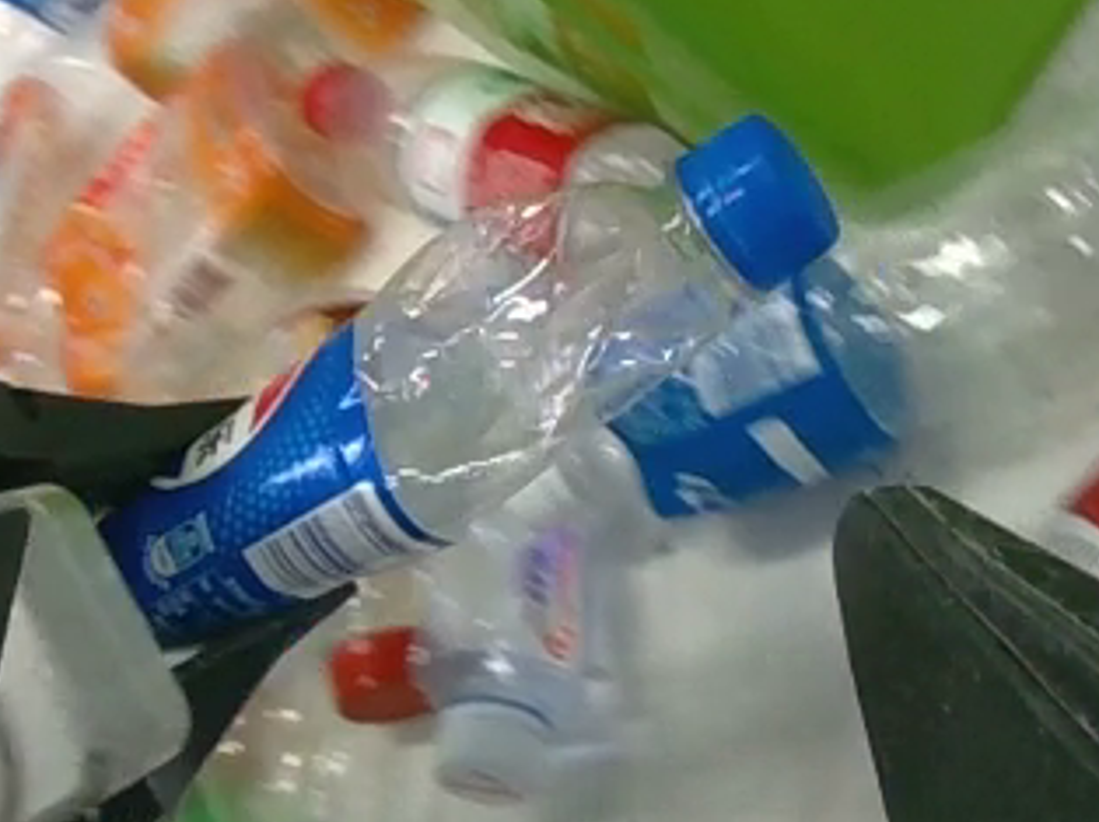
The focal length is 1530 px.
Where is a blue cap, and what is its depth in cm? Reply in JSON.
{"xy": [740, 176], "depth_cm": 24.8}
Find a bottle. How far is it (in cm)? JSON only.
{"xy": [565, 292], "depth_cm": 26.0}
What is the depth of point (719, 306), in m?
0.26
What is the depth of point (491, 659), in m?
0.45
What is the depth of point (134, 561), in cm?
31.0
